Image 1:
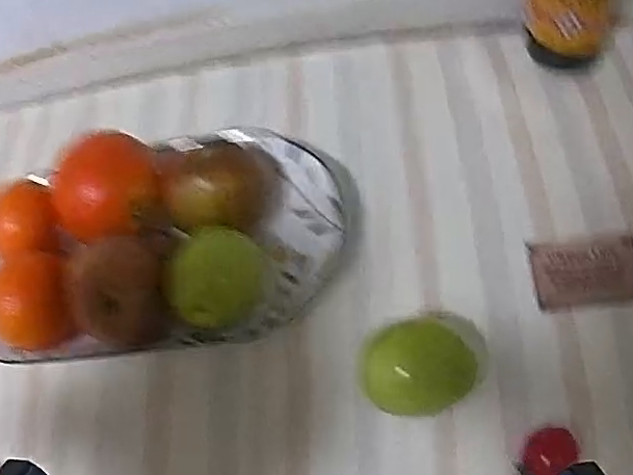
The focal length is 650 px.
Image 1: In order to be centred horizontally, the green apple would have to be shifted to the left.
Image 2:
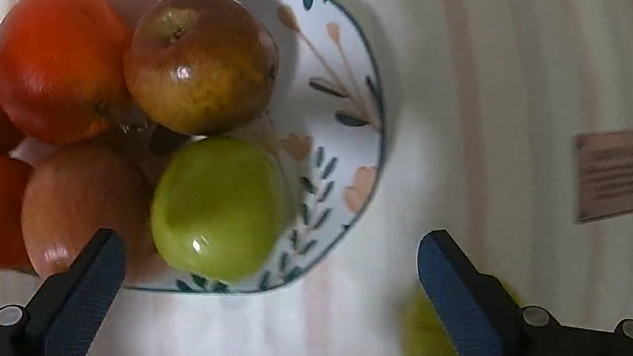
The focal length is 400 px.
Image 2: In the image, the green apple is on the left.
